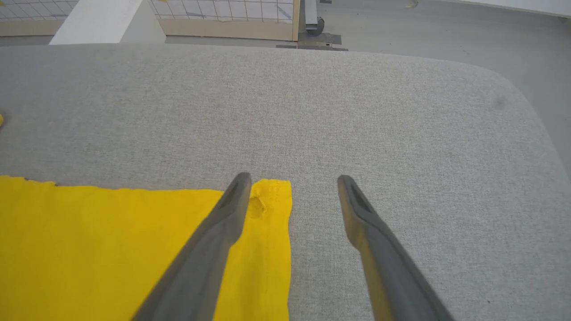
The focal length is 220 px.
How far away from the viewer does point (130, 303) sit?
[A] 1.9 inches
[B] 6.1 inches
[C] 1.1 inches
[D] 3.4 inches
B

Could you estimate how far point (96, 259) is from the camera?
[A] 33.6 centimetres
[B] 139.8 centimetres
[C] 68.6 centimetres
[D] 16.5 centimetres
D

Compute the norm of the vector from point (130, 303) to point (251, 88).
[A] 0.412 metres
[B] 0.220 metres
B

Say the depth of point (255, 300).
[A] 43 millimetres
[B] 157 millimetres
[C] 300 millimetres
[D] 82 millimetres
B

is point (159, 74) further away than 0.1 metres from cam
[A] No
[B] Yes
B

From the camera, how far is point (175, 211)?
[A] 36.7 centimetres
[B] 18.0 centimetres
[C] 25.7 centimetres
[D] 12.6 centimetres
B

